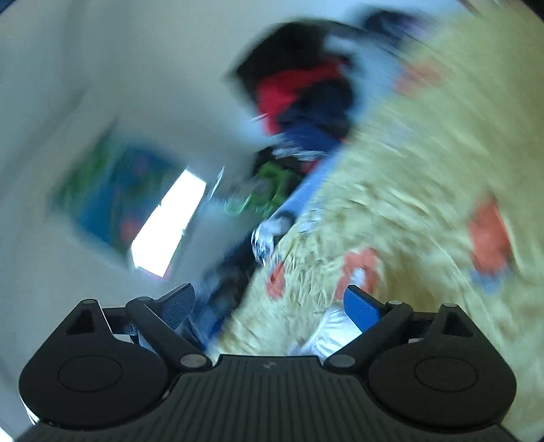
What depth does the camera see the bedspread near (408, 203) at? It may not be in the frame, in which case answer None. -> 0.3 meters
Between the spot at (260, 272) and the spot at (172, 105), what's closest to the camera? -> the spot at (260, 272)
